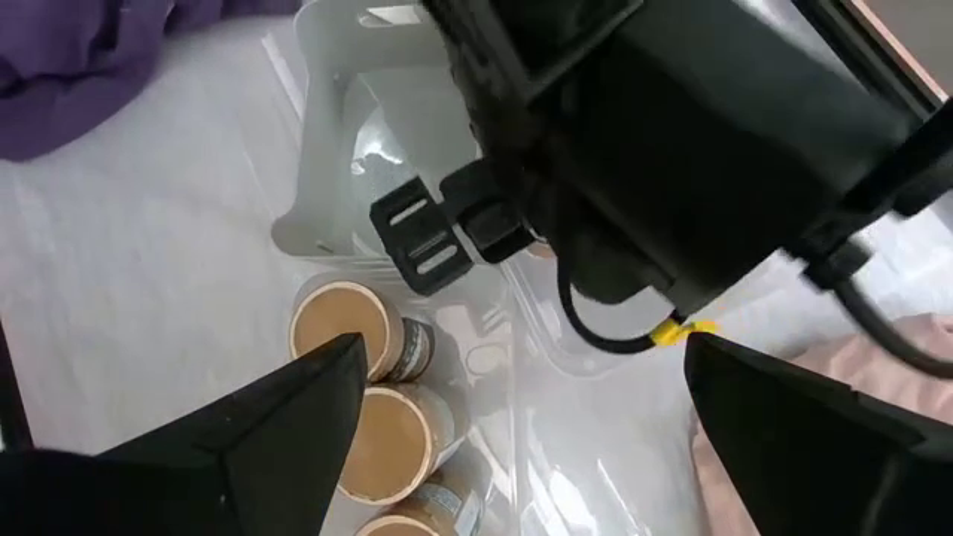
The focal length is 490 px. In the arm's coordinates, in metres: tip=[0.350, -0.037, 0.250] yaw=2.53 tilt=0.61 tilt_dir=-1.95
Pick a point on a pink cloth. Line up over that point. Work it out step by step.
Pink cloth: pixel (849, 359)
Spot straight below the gripper: (554, 372)
Offset right in the image ≈ 0.176 m
Offset up in the image ≈ 0.006 m
Image right, in the arm's axes = (cos(yaw), sin(yaw)) = (cos(2.53), sin(2.53)) = (-0.819, 0.574)
Image up, in the arm's axes = (-sin(yaw), cos(yaw)) = (-0.574, -0.819)
Move = offset right · image right + offset up · image up = 0.176 · (-0.819, 0.574) + 0.006 · (-0.574, -0.819) = (-0.148, 0.096) m
Goal = tip + move = (0.350, -0.037) + (-0.148, 0.096) = (0.202, 0.059) m
Distance to move = √((-0.148)² + 0.096²) = 0.176 m
Lined up already (within 0.02 m)? 0.176 ≥ 0.02, so no
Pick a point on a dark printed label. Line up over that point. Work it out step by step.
Dark printed label: pixel (411, 365)
Spot straight below the gripper: (554, 372)
Offset right in the image ≈ -0.086 m
Offset up in the image ≈ 0.003 m
Image right, in the arm's axes = (cos(yaw), sin(yaw)) = (cos(2.53), sin(2.53)) = (-0.819, 0.574)
Image up, in the arm's axes = (-sin(yaw), cos(yaw)) = (-0.574, -0.819)
Move = offset right · image right + offset up · image up = -0.086 · (-0.819, 0.574) + 0.003 · (-0.574, -0.819) = (0.069, -0.052) m
Goal = tip + move = (0.350, -0.037) + (0.069, -0.052) = (0.419, -0.089) m
Distance to move = √(0.069² + (-0.052)²) = 0.086 m
Lined up already (within 0.02 m)? 0.086 ≥ 0.02, so no
